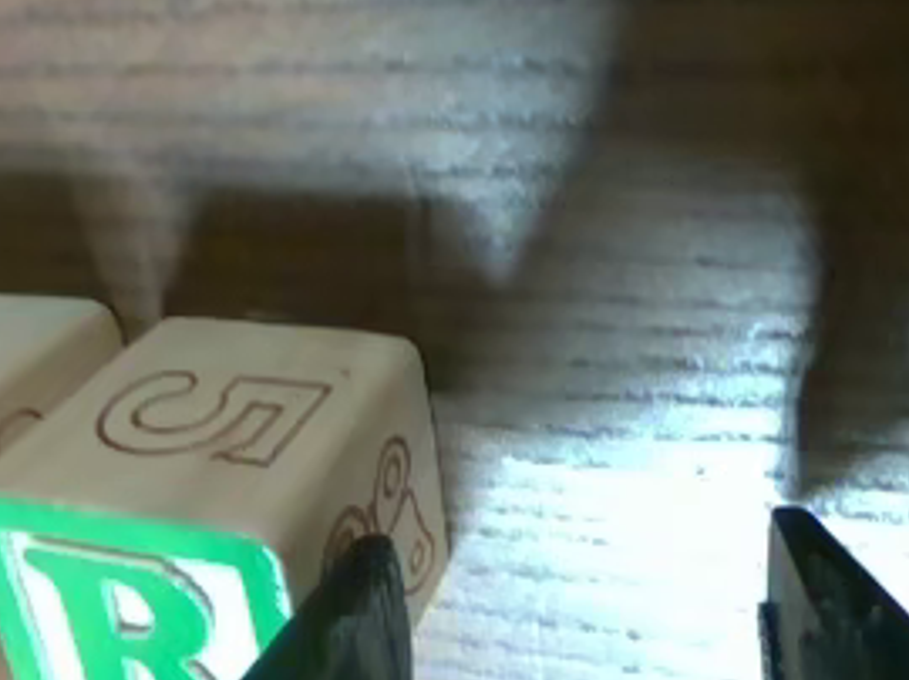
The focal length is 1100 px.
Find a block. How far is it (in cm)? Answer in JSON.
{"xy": [240, 452], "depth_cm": 9.2}
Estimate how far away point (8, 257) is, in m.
0.117
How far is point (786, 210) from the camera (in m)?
0.092
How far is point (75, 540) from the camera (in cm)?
8.8
